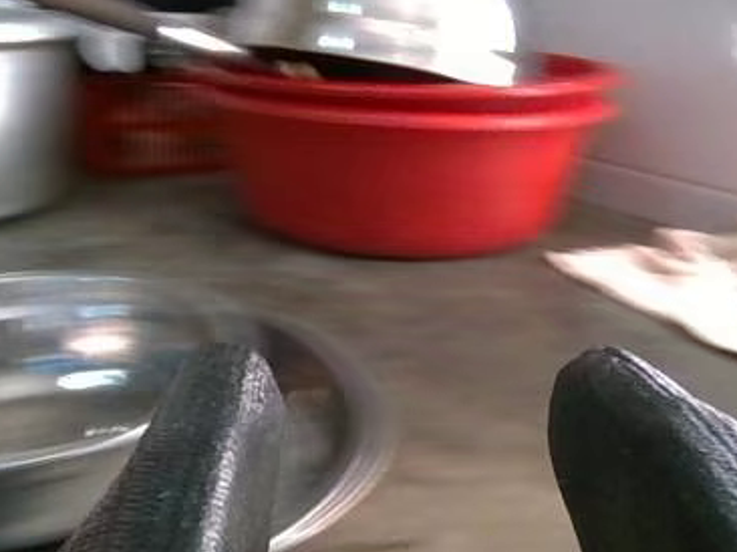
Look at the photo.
<question>i need the depth for the point at (534, 307)
Answer in metres. Use a full sentence.</question>
<answer>The camera depth at the point at (534, 307) is 0.450 meters.</answer>
<question>Distance of the point at (482, 405) relative to the point at (534, 307)? Answer in metres. Use a full sentence.</question>
<answer>The direct distance between the point at (534, 307) and the point at (482, 405) works out to 0.126 meters.</answer>
<question>Range to the point at (482, 405)? Answer in metres. Use a full sentence.</question>
<answer>The picture puts the point at (482, 405) at a depth of 0.338 meters.</answer>
<question>Okay, the point at (373, 418) versus the point at (1, 107): which one's closer to the camera? Use a full sentence.</question>
<answer>Between the point at (1, 107) and the point at (373, 418), the nearer to the camera turns out to be the point at (373, 418).</answer>
<question>What depth does the camera see the point at (11, 184) at? Answer in metres. Use a full sentence.</question>
<answer>Along the camera's viewing axis, the point at (11, 184) is 0.524 meters out.</answer>
